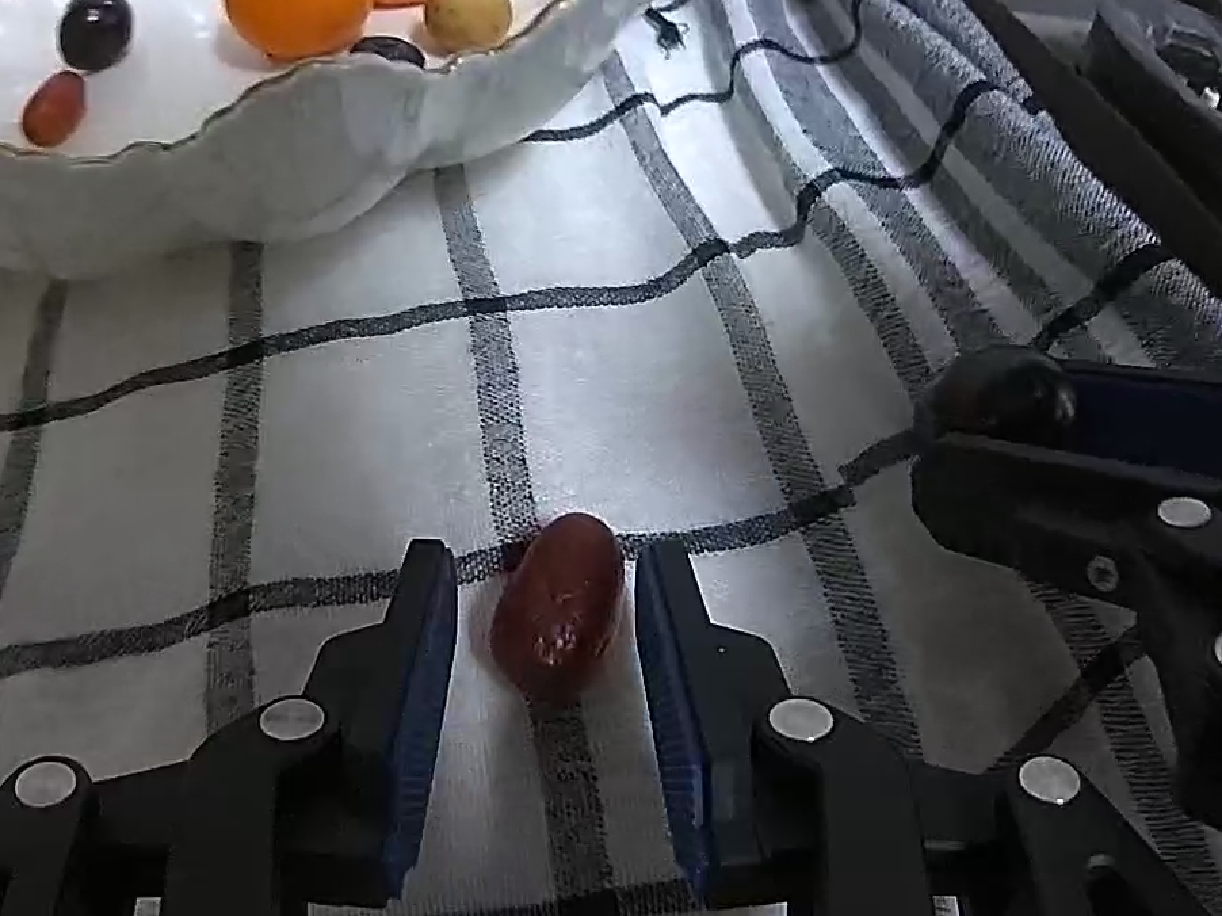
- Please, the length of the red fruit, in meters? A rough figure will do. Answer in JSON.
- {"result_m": 0.03}
